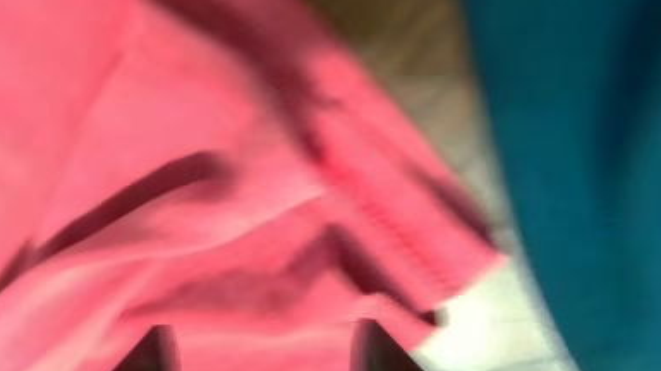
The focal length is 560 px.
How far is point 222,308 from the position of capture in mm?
163

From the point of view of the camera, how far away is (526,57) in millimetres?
141

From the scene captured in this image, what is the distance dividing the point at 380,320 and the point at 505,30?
0.286 ft

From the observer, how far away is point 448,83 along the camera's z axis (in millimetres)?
148

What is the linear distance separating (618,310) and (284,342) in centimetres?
9.1

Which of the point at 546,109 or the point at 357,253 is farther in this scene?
the point at 357,253

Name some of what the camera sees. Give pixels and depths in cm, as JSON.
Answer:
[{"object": "stitched hem", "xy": [406, 227], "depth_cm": 16.1}]

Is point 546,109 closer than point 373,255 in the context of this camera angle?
Yes

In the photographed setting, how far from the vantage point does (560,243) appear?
0.154 m

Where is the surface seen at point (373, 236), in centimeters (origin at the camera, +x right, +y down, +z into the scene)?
(1.2, 1.4, 16.3)

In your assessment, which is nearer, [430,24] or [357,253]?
[430,24]

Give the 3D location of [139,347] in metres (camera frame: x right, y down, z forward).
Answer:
(-0.028, 0.024, 0.080)

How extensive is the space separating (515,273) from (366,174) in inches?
1.93

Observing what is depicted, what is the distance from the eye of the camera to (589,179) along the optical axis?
147 millimetres

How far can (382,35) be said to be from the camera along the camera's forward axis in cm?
14.7

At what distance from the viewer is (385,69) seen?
0.491ft

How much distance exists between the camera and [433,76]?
5.84 inches

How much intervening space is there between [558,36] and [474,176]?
0.131 ft
